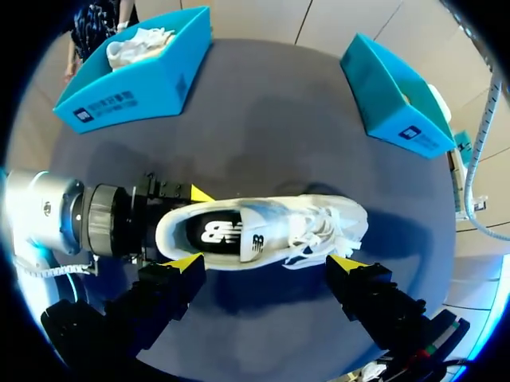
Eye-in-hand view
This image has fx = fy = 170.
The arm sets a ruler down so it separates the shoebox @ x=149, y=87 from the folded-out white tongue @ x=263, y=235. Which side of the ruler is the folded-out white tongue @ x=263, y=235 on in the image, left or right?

Right

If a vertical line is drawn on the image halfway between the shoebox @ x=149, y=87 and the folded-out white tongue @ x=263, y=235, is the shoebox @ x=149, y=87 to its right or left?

Left

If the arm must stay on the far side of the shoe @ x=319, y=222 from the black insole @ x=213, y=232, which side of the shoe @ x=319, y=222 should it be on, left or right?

Right

